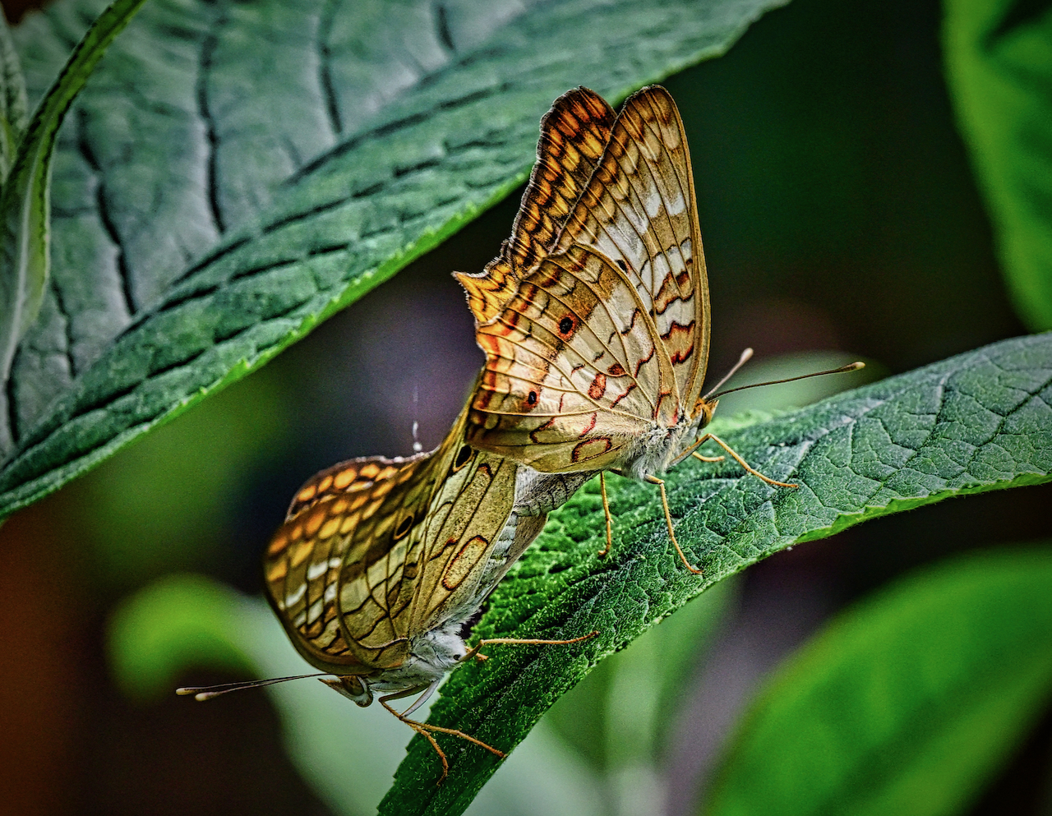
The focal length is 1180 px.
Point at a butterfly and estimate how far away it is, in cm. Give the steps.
Location: (597, 304)
Opposite edges: (602, 552), (611, 111)
Span in the image = sqrt((611 - 602)^2 + (552 - 111)^2) = 441 px
Physical span: about 3.5 cm
Distance from the camera = focal length * physical span / span in the image = 1180 * 3.5 / 441 = 9.4 cm
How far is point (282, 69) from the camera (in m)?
0.11
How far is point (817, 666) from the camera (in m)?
0.11
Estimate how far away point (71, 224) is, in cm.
9.7
